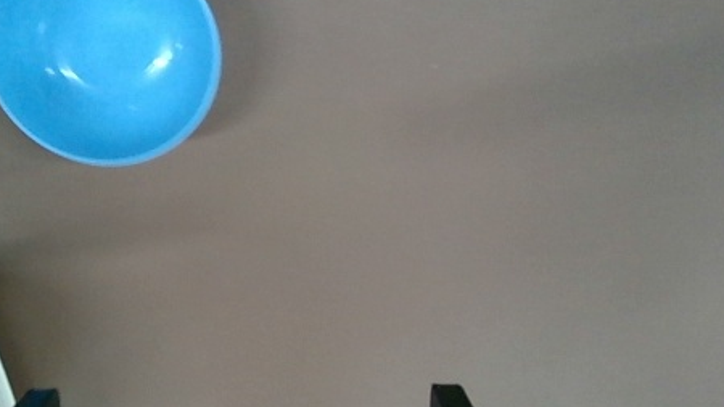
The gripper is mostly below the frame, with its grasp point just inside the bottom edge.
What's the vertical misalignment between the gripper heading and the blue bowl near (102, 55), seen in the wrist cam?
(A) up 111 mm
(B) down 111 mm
(A) up 111 mm
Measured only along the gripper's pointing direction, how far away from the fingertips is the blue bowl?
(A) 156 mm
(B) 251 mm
(B) 251 mm
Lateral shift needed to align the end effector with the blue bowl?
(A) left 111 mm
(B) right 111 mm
(A) left 111 mm
